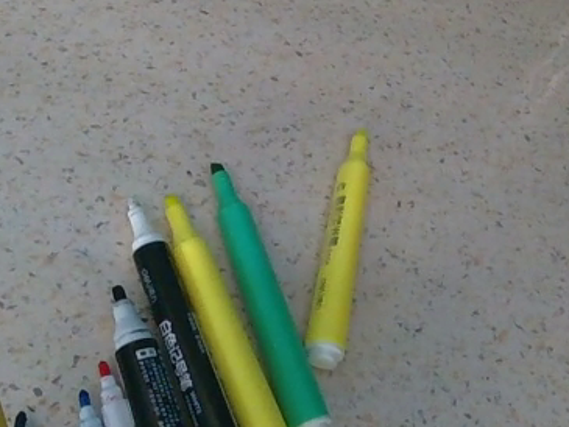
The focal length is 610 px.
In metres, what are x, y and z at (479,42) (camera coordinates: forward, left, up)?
(0.377, -0.123, 0.107)

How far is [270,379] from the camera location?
0.224 metres

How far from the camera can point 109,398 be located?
0.682ft

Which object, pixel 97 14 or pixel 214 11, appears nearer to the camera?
pixel 97 14

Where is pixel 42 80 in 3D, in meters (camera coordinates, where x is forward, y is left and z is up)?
(0.287, 0.113, 0.063)

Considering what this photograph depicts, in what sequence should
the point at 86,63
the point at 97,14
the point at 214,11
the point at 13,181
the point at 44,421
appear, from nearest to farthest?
1. the point at 44,421
2. the point at 13,181
3. the point at 86,63
4. the point at 97,14
5. the point at 214,11

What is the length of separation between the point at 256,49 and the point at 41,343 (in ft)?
0.619

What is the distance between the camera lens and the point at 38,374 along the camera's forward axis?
8.44 inches

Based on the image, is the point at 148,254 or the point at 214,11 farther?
the point at 214,11

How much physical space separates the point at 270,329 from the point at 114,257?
2.73 inches

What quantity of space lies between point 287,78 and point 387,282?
0.407 feet

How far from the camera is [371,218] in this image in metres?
0.283

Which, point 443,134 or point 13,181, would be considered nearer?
point 13,181

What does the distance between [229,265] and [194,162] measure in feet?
0.179

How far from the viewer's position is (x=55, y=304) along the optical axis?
0.752ft

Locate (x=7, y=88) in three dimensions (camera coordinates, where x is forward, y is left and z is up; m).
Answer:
(0.280, 0.127, 0.057)

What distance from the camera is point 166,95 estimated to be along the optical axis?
298mm

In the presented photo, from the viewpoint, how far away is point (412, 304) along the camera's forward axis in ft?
0.861

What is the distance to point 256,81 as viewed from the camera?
0.317m

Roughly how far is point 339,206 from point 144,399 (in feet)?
0.380

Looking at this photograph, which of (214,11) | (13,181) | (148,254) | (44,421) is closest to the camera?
(44,421)

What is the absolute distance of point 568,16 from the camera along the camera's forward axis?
0.419 metres

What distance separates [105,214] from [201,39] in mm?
120
